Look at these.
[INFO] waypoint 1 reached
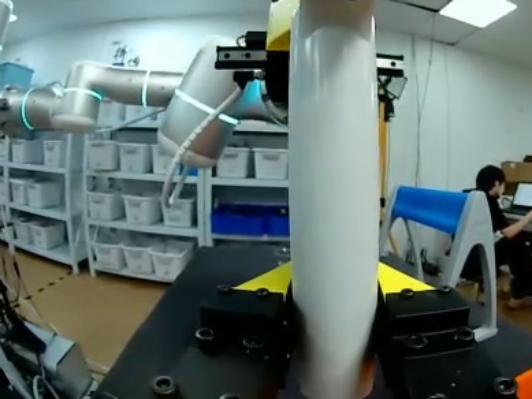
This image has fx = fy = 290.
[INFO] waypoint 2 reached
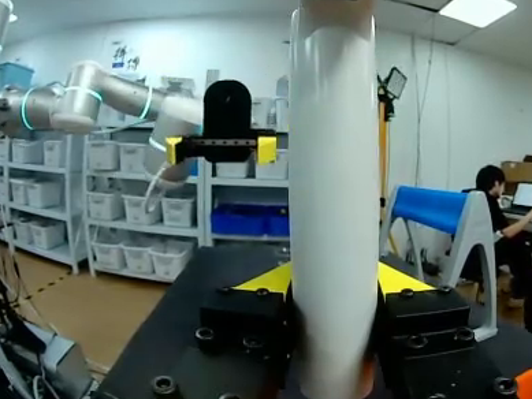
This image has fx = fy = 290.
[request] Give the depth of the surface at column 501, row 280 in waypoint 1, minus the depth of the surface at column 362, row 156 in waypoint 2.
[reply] 174 cm
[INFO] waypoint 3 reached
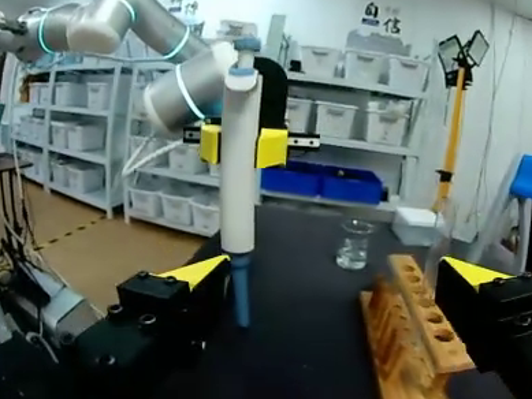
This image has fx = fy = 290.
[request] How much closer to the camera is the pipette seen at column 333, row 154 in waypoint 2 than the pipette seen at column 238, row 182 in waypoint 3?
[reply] 11 cm
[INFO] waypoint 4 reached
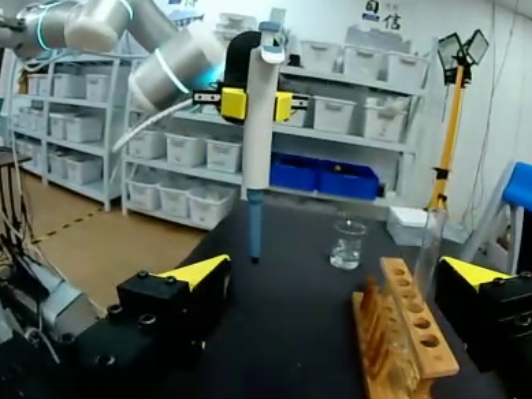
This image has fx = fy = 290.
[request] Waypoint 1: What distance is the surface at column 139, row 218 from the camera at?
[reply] 228 cm
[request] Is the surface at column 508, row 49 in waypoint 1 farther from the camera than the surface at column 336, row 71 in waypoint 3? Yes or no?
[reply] yes
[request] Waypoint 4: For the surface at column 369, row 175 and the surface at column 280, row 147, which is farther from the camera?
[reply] the surface at column 280, row 147
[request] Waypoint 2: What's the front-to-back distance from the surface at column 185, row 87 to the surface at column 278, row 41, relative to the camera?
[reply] 36 cm
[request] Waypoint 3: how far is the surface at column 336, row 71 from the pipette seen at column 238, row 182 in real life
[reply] 203 cm
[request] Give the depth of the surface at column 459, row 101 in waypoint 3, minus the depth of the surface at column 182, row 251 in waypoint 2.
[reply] -81 cm
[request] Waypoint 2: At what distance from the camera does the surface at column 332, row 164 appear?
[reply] 7 cm
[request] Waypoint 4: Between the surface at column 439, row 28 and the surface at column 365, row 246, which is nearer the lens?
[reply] the surface at column 365, row 246
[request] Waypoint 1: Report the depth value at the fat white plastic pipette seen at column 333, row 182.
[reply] 7 cm
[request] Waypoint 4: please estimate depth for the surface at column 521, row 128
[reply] 198 cm
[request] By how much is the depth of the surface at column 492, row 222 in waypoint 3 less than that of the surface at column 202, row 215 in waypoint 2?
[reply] 187 cm
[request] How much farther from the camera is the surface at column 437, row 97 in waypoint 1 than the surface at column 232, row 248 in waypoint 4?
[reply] 202 cm
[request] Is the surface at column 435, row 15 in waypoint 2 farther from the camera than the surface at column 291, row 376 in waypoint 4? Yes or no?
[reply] yes
